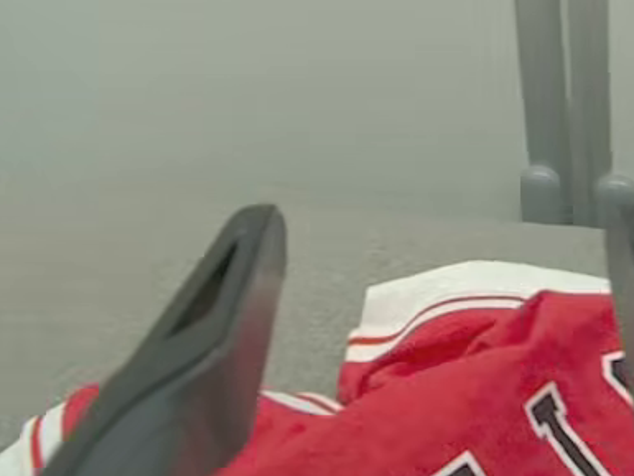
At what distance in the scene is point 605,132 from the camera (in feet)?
2.213

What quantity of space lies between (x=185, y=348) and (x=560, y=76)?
0.644 meters

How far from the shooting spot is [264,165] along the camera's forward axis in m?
0.874

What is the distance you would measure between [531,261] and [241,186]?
54.5 cm

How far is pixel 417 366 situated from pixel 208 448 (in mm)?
214

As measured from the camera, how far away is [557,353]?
0.241 meters

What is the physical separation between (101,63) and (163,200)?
421 mm

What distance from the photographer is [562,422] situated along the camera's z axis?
0.241 metres

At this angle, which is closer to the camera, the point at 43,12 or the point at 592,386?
the point at 592,386

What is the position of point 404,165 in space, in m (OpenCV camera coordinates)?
(0.087, -0.071, 0.796)

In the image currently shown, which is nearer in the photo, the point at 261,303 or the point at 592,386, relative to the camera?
the point at 261,303

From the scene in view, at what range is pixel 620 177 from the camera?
2.259ft

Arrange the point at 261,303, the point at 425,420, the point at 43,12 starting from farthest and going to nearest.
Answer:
the point at 43,12
the point at 425,420
the point at 261,303

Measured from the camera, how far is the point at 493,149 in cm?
74.0

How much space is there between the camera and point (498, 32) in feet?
2.216

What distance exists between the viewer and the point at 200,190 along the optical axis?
3.069 feet

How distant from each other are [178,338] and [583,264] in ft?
1.069

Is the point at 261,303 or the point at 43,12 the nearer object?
the point at 261,303

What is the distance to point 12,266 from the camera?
1.595 ft

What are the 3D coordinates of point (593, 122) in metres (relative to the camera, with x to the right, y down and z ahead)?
(0.238, -0.098, 0.675)

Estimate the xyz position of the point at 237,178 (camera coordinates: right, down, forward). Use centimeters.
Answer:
(-8.4, -6.5, 90.0)

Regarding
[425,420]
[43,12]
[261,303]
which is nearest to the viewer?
[261,303]

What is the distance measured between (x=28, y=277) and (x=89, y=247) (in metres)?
0.037
